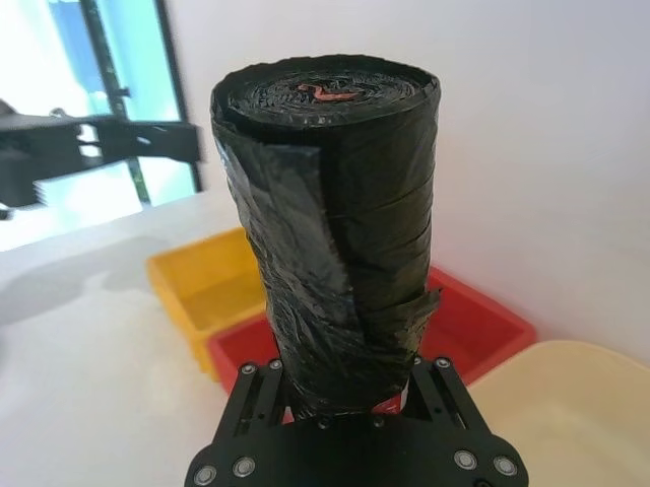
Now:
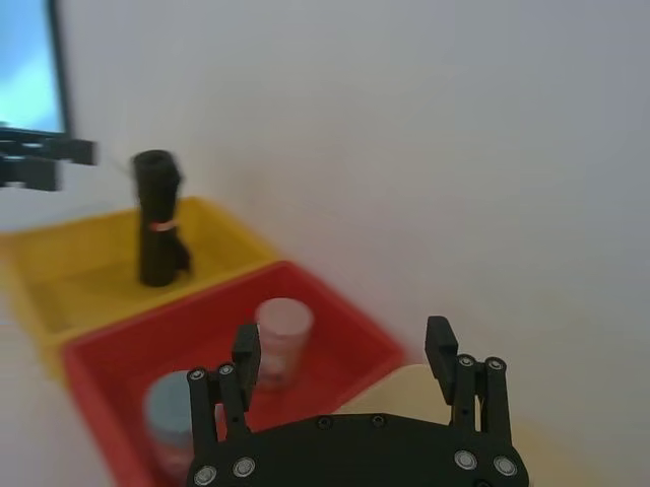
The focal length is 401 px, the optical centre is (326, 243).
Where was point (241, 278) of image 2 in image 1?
hidden
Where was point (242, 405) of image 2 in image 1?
on the gripper
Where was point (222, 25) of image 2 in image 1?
[310, 41]
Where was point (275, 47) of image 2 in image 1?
[360, 47]
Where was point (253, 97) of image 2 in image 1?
hidden
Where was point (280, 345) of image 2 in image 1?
hidden
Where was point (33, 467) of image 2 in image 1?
[197, 443]
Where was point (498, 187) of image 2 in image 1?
[621, 129]
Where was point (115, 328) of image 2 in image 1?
[248, 322]
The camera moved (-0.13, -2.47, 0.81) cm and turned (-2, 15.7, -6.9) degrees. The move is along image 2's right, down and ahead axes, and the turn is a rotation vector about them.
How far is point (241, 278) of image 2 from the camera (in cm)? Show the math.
Match in image 1: hidden, so can't triangulate
Depth ~ 41.3 cm
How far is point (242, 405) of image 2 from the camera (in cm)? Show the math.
Match in image 1: it moves with the camera, so can't triangulate
Depth ~ 13.6 cm
